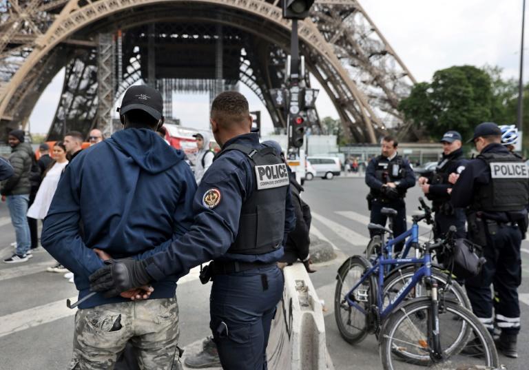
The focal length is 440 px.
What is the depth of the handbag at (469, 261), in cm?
291.6
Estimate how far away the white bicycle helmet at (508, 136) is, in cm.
390.8
